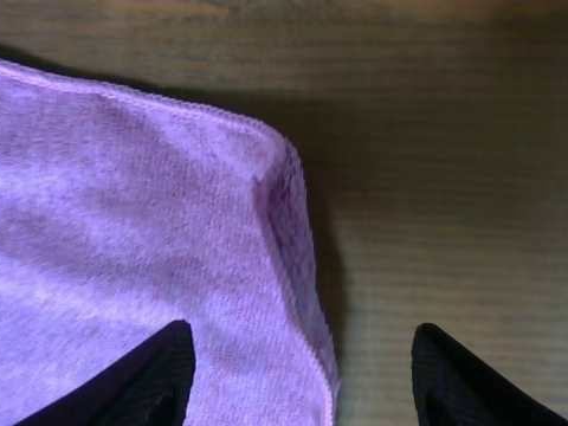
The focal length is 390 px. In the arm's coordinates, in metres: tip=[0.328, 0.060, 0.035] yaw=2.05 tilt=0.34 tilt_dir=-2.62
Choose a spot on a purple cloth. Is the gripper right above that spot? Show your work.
Purple cloth: at (116, 212)
Where the gripper would land: (302, 299)
Offset right in the picture ≈ -0.067 m
Offset up in the picture ≈ 0.029 m
Picture right, in the arm's axes = (cos(yaw), sin(yaw)) = (cos(2.05), sin(2.05)) = (-0.461, 0.887)
Picture up, in the arm's axes = (-sin(yaw), cos(yaw)) = (-0.887, -0.461)
Move = offset right · picture right + offset up · picture up = -0.067 · (-0.461, 0.887) + 0.029 · (-0.887, -0.461) = (0.005, -0.073) m
New position = tip + move = (0.328, 0.060) + (0.005, -0.073) = (0.333, -0.013) m
Distance to move = √(0.005² + (-0.073)²) = 0.073 m
Lined up (within 0.02 m)? 0.073 ≥ 0.02, so no
